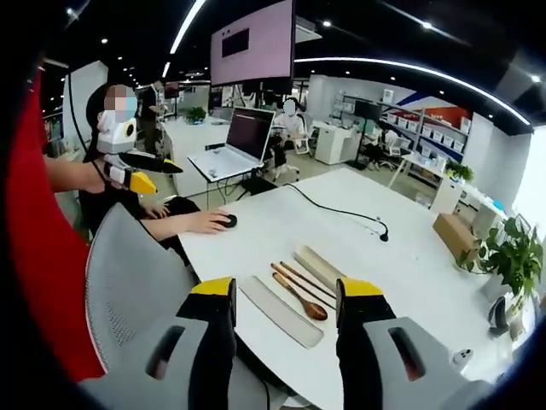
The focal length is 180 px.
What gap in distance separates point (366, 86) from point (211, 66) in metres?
4.979

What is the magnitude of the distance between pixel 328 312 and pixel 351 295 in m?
0.375

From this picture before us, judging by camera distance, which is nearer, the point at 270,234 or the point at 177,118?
the point at 270,234

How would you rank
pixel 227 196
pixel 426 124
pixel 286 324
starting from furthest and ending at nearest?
pixel 426 124 > pixel 227 196 > pixel 286 324

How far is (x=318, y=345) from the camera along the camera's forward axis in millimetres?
293

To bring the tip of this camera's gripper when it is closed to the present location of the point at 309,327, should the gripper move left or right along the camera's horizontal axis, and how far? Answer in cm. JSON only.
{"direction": "right", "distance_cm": 5.3}

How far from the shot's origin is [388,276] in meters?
0.466

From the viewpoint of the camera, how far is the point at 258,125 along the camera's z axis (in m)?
0.805

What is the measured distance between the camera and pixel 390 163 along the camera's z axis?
3.453 m

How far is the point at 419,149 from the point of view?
128.55 inches

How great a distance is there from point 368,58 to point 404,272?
414.2 centimetres

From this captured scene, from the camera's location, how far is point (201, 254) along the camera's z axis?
0.487 metres

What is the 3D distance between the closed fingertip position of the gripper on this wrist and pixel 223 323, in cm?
7.4

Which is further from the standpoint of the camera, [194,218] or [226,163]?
[226,163]

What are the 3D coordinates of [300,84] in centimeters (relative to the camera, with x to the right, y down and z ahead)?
(61.9, -360.5, 482.3)

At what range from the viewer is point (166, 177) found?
2.519 meters

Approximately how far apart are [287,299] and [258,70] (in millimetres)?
803

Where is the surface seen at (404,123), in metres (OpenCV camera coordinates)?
(3.138, -1.941, 3.487)

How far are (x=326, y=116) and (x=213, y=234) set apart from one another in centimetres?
526.5

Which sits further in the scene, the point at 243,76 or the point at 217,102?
the point at 217,102

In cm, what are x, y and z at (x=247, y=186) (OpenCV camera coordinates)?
(-42.8, -17.3, 230.6)

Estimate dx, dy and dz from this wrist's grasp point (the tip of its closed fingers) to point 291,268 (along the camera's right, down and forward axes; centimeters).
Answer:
(1.8, 13.9, 35.8)

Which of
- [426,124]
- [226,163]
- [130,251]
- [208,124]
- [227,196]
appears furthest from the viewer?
[426,124]

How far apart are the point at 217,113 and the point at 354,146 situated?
3309mm

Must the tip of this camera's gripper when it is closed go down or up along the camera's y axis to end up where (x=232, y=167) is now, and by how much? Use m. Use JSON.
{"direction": "up", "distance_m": 0.200}

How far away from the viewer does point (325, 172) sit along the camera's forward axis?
3.315 meters

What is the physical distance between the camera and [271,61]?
1.769 feet
